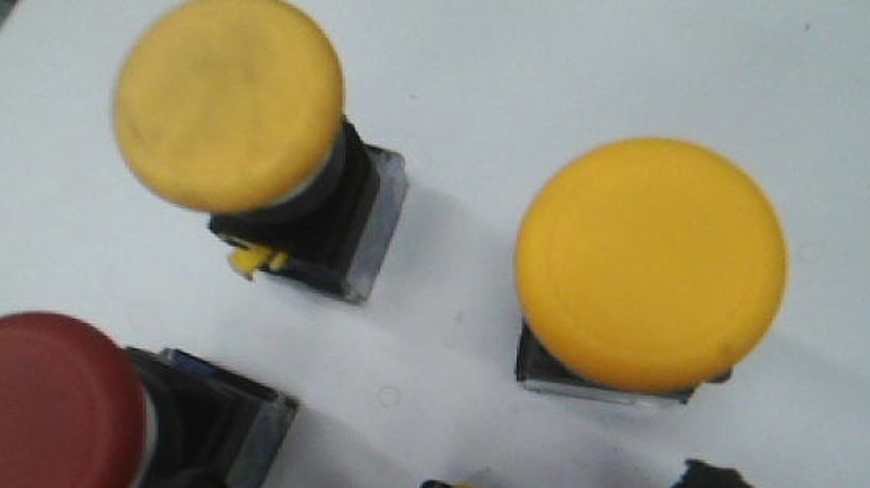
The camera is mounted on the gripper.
(1) Would cropping away the right half of this picture keep the yellow button at (654, 259) in view?
Solution: no
(2) If the robot shifts sideways to the camera's left, does it go toward or away from the yellow button at (654, 259)?
Solution: away from
